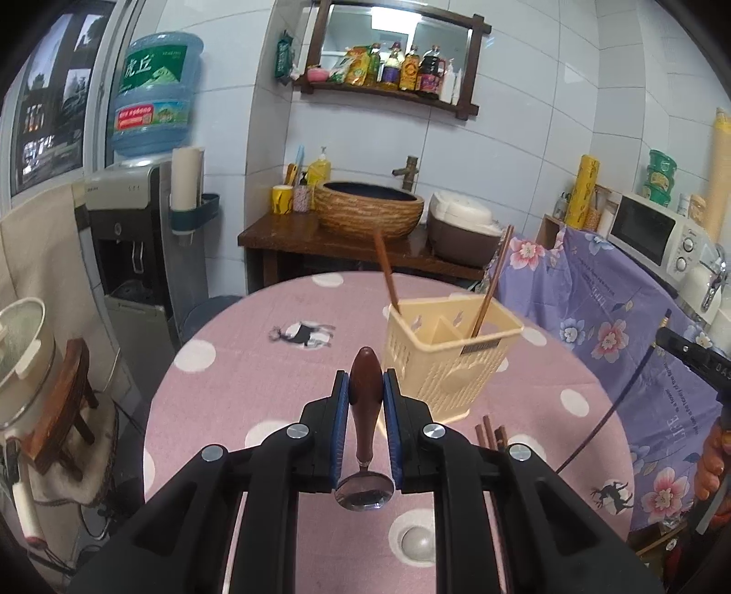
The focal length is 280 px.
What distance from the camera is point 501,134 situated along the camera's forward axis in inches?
38.39

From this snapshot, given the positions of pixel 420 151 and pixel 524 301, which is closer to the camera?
pixel 524 301

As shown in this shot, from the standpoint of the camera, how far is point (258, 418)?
300mm

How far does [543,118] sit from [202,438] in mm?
1593

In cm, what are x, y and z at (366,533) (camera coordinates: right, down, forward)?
(0.0, 21.7, 20.4)

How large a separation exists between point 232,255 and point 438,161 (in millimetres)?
915

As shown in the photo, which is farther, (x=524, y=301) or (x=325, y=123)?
(x=325, y=123)

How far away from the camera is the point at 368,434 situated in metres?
0.122

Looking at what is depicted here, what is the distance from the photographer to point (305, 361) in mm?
396

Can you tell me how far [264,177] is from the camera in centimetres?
90.6

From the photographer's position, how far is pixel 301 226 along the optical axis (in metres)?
0.907

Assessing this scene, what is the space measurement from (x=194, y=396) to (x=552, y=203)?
1.566 m

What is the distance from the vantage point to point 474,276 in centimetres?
83.9

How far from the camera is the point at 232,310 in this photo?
1.527 feet

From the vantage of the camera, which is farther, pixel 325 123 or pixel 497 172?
pixel 497 172

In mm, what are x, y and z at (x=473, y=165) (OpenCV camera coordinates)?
(474, -626, 1069)

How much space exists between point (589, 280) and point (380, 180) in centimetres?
96.4

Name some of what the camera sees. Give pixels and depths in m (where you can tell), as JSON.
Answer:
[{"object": "pink polka-dot cloth", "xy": [255, 365], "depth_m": 0.370}, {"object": "wooden-handled spoon", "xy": [366, 402], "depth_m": 0.114}, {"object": "cream utensil basket", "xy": [449, 360], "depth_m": 0.242}, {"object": "wooden counter", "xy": [292, 238], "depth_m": 0.811}, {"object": "water dispenser", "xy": [137, 220]}]
